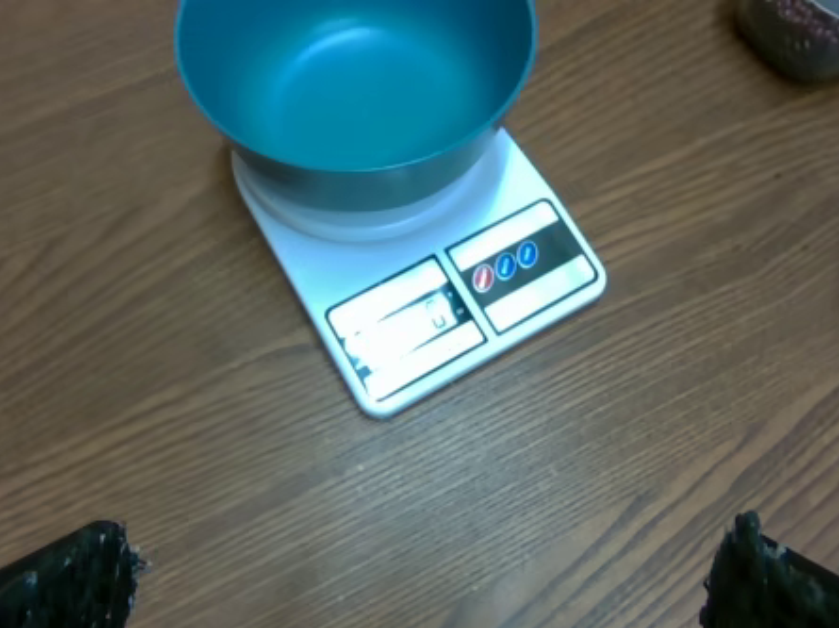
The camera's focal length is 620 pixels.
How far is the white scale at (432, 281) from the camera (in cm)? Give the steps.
Actual size ≈ 15.0 cm
Opposite edges: (298, 293), (530, 164)
Apparent size = √((530 - 298)² + (293 - 164)²) = 265 px
Depth = focal length · actual size / apparent size = 620 · 15.0 / 265 = 35.1 cm
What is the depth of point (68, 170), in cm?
37.1
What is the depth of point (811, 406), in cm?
32.6
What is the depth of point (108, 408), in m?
0.32
